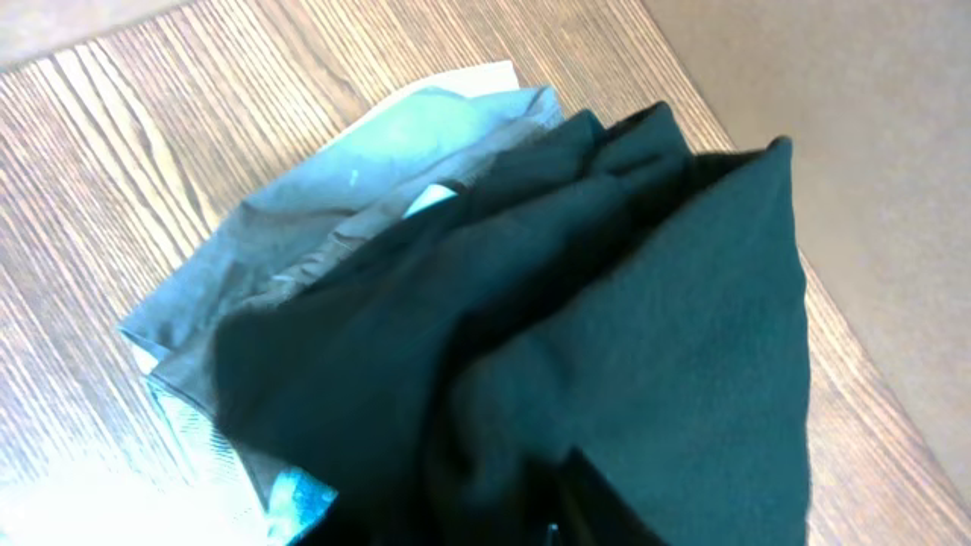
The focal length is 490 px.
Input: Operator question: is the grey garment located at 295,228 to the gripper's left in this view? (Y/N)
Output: Y.
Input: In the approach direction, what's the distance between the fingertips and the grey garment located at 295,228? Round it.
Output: It's 17 cm.
